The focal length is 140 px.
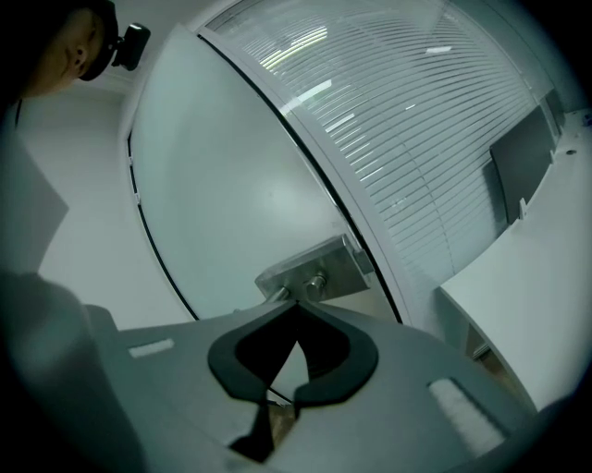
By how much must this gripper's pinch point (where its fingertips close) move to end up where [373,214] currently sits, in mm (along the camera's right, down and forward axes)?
(166, -93, 165)

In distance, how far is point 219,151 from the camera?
1.173 ft

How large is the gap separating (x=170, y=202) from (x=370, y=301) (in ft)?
2.621

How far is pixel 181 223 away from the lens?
45.4 cm

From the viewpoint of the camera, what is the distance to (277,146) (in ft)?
1.045

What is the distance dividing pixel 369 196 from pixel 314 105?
0.246 meters

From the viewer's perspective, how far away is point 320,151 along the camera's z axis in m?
0.274

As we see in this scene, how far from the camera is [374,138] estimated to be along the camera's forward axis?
0.814 feet

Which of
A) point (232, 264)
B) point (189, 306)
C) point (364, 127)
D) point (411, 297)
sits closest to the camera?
point (364, 127)

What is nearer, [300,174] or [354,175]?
[354,175]

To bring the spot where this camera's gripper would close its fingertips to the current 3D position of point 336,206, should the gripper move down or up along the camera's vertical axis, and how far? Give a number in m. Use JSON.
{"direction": "up", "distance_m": 0.116}

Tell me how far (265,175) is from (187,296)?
0.678 m

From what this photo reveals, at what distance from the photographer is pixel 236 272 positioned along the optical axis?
1.407 feet

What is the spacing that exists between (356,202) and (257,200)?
0.247 metres

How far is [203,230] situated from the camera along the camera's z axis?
1.411 ft

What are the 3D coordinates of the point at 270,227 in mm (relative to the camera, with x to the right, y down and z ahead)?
(-72, -16, 368)

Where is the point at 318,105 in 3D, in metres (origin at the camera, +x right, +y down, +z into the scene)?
(0.049, -0.298, 0.256)

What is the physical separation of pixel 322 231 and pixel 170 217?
613 mm

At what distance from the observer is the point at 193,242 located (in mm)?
456

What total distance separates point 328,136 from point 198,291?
728 mm

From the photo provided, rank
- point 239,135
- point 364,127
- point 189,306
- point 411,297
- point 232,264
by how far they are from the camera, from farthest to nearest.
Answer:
1. point 189,306
2. point 232,264
3. point 239,135
4. point 411,297
5. point 364,127

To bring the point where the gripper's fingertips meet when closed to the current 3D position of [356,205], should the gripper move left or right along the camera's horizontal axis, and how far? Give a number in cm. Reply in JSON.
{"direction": "right", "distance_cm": 13.1}

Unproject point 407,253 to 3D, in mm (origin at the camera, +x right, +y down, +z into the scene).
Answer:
(256, 47, 274)

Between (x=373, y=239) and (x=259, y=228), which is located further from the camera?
(x=259, y=228)

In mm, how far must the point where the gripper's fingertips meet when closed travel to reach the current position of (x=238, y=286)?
409

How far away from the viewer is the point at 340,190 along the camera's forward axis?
0.925ft
